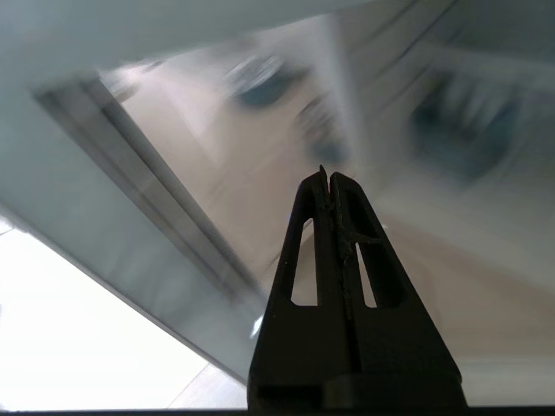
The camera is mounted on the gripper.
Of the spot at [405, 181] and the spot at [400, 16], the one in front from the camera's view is the spot at [400, 16].
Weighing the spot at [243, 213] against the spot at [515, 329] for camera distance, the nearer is the spot at [515, 329].
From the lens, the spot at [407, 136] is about 46 centimeters away.
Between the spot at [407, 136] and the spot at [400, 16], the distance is 14 centimeters.
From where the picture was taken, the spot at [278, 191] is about 63 centimeters away.
